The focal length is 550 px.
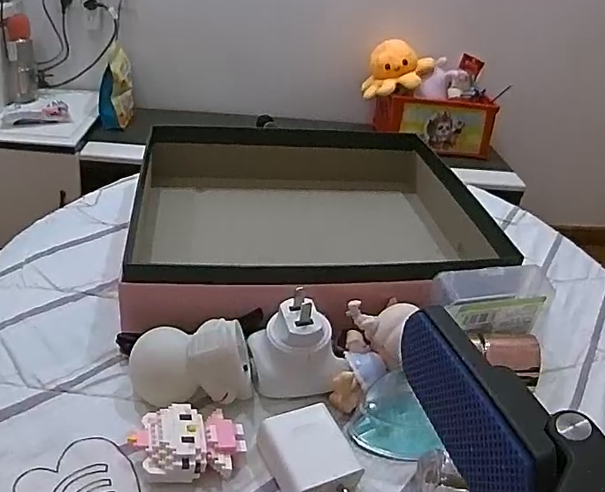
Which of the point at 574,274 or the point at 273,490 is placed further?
the point at 574,274

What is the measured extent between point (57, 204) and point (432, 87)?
3.486ft

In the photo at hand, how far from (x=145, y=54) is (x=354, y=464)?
1.479m

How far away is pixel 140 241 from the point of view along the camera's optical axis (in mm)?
386

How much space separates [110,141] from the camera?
52.90 inches

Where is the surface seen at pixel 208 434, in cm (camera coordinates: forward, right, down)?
(27.1, -4.4, 9.9)

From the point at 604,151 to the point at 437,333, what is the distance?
2.042 m

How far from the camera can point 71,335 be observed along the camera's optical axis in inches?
13.15

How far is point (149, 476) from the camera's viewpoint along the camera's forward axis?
250 mm

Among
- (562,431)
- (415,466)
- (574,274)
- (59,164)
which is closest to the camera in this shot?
(562,431)

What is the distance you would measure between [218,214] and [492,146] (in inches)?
52.31

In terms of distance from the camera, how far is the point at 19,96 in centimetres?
138.1

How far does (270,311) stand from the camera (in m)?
0.353

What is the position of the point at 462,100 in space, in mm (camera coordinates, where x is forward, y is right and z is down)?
(1440, 458, -381)

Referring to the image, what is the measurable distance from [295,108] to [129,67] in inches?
20.48

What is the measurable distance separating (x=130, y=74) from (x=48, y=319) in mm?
1327

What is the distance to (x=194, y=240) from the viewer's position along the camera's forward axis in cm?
44.9

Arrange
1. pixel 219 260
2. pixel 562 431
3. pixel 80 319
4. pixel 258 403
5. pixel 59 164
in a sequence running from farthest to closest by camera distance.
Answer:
1. pixel 59 164
2. pixel 219 260
3. pixel 80 319
4. pixel 258 403
5. pixel 562 431

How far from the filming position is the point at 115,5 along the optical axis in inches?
54.87

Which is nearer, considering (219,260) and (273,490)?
(273,490)

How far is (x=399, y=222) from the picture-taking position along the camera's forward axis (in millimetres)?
517

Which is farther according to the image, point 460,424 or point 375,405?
point 375,405

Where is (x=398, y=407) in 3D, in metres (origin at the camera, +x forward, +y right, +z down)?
(0.325, 0.062, 0.100)
